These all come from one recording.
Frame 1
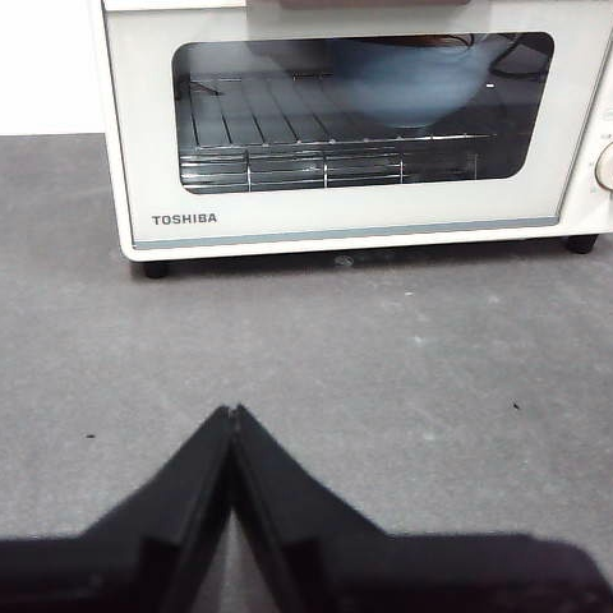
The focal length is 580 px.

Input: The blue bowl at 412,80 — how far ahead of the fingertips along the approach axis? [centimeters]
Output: 25 centimetres
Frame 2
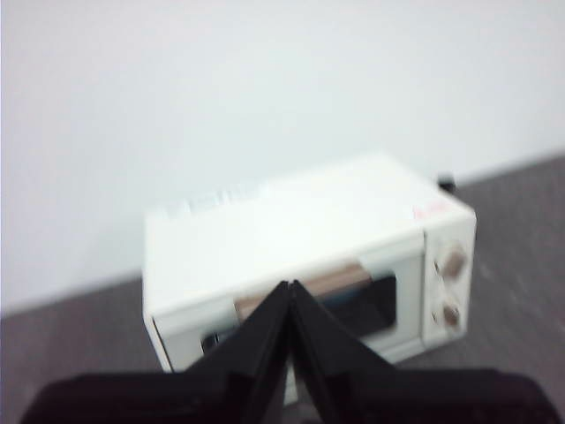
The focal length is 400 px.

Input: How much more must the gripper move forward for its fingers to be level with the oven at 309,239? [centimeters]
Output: 29 centimetres
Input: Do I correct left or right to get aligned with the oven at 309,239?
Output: Right
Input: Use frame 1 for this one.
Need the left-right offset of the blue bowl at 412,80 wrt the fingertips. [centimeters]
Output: Right by 10 centimetres
